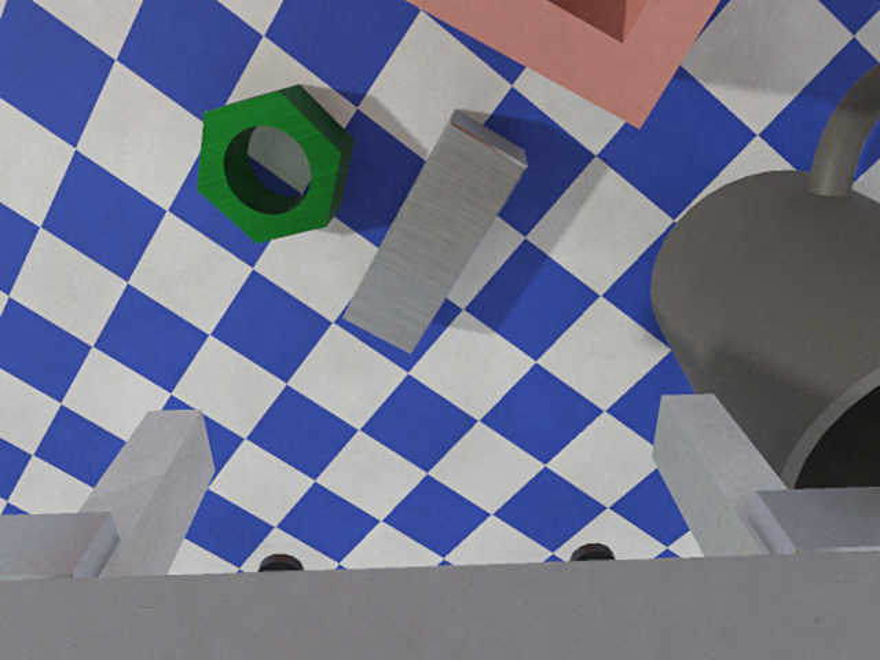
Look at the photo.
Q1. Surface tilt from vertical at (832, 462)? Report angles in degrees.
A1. 0

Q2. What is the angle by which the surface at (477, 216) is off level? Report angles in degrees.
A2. 0

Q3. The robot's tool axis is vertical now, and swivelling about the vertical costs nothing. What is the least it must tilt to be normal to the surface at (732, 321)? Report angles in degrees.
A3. 90

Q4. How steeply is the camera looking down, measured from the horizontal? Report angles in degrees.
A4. 63

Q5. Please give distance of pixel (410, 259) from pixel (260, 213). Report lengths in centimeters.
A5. 5

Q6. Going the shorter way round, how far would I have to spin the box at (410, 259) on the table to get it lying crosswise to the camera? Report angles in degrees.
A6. 61

